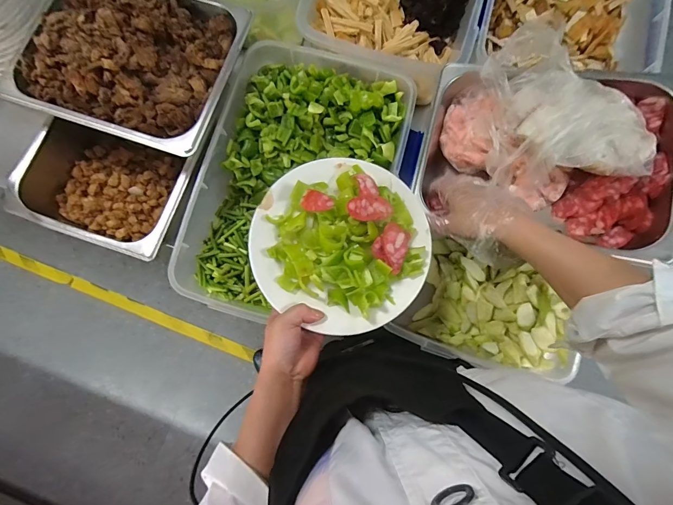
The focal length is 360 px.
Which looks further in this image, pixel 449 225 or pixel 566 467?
pixel 449 225

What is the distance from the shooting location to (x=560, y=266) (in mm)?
385

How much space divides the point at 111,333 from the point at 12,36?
1111 mm

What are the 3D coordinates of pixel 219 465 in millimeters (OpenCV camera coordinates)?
(-113, 206, 348)

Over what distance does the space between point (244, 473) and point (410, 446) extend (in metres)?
0.18

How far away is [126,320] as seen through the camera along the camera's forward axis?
4.619 feet

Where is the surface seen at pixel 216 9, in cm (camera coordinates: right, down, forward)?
(-18.5, -37.5, 55.6)

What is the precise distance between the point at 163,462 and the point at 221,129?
55.07 inches

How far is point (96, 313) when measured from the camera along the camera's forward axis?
141.3 cm

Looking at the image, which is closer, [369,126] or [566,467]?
[566,467]

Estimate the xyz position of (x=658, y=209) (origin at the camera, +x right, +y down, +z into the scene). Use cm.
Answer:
(41.3, -5.5, 46.1)

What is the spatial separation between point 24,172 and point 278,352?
1.744 ft

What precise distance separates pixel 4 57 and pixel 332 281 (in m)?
0.69

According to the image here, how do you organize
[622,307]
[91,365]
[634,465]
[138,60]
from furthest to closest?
[91,365] → [138,60] → [622,307] → [634,465]

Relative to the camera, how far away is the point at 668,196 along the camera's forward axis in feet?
1.48

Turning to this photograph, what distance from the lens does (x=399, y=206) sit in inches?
17.99

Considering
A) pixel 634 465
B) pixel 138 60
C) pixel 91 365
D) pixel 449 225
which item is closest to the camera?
pixel 634 465

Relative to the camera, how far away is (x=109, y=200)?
0.61 m

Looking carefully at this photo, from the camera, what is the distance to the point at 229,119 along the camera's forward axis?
1.814 ft

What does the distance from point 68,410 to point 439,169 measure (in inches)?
61.54

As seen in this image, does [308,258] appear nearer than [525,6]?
Yes

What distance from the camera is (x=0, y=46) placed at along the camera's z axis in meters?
0.60

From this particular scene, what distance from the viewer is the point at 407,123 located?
541 mm
